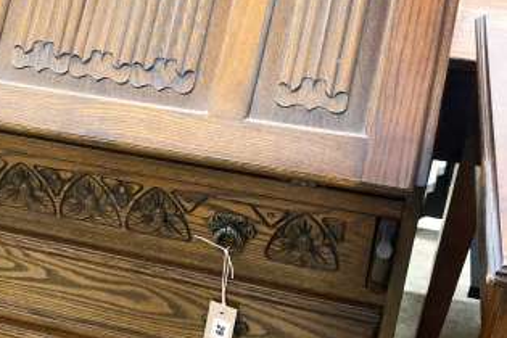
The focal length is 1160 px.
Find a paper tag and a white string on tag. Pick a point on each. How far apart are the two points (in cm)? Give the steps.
Paper tag: at (219, 327), depth: about 151.2 cm
White string on tag: at (226, 266), depth: about 145.8 cm
Gap in the image plane: about 8.2 cm
Depth gap = 151.2 - 145.8 = 5.4 cm
Straight-line distance = sqrt(gap in the image plane^2 + depth gap^2) = sqrt(8.2^2 + 5.4^2) = 9.8 cm
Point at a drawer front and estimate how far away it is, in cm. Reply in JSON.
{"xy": [132, 205], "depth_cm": 146.2}
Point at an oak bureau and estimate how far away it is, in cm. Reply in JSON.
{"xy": [150, 148], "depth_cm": 138.6}
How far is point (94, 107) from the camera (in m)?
1.41
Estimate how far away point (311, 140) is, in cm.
134.9
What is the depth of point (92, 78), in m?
1.43
